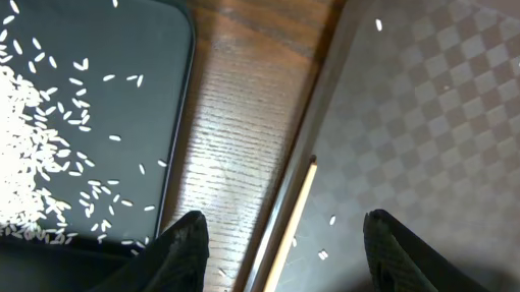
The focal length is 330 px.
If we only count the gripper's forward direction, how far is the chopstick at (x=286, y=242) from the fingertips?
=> 9.1 cm
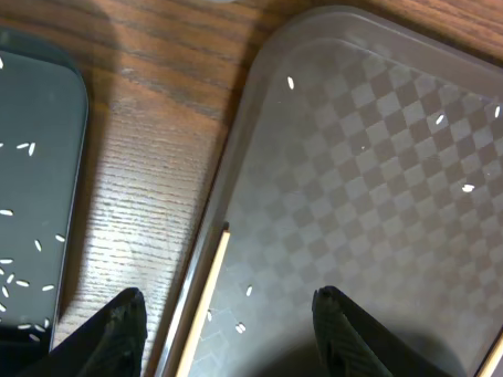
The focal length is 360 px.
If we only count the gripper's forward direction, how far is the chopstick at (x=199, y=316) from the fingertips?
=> 9.5 cm
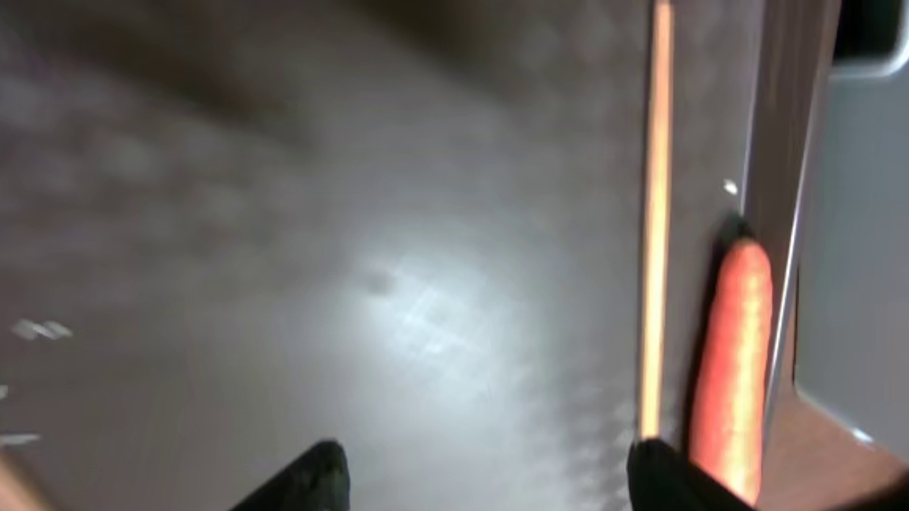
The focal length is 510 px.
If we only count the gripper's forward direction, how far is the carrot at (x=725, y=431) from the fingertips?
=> 8.8 cm
